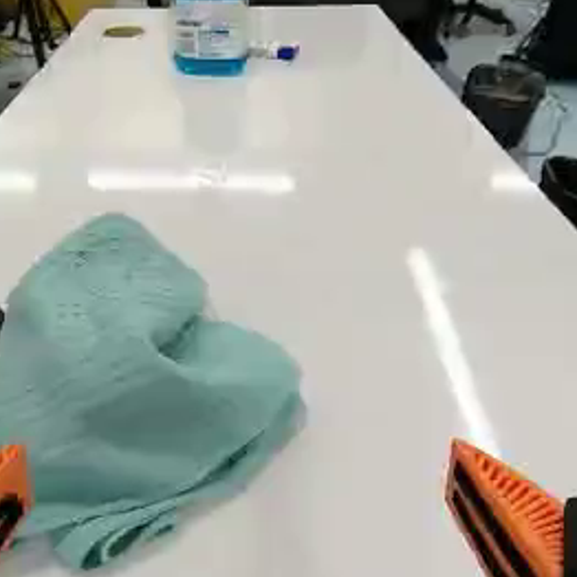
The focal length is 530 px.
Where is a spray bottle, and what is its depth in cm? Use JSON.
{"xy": [212, 14], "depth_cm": 71.0}
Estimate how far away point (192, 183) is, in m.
0.51
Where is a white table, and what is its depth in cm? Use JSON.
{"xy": [366, 280], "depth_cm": 40.0}
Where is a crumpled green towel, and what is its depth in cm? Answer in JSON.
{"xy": [126, 390], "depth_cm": 23.2}
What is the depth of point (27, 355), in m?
0.24
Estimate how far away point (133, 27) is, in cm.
97.4
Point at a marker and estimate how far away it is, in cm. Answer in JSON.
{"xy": [276, 51], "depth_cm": 82.8}
